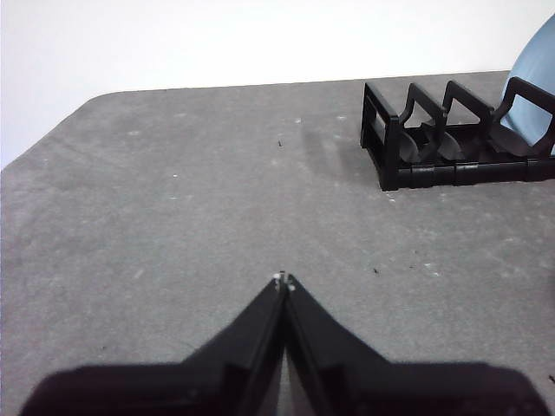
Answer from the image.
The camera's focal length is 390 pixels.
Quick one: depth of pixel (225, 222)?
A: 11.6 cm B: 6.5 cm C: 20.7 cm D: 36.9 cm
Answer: D: 36.9 cm
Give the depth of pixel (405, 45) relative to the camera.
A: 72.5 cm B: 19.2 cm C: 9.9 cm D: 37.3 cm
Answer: A: 72.5 cm
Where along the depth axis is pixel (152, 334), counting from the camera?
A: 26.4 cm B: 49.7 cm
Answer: A: 26.4 cm
